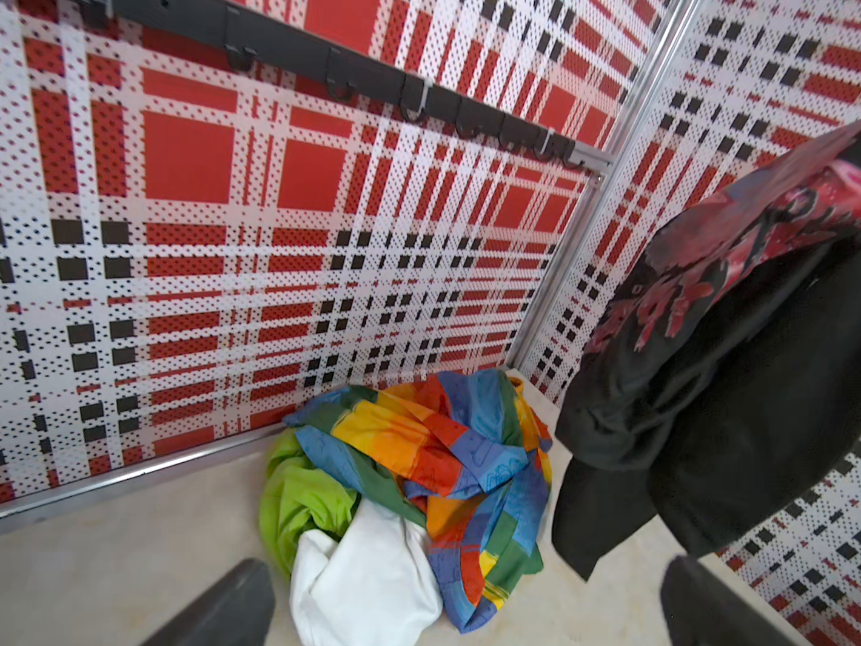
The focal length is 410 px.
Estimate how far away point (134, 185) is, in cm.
34.9
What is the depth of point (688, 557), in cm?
8.8
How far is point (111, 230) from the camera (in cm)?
35.8
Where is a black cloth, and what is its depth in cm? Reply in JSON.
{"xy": [832, 303], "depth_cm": 22.0}
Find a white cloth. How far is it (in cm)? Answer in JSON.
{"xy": [367, 599], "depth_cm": 40.2}
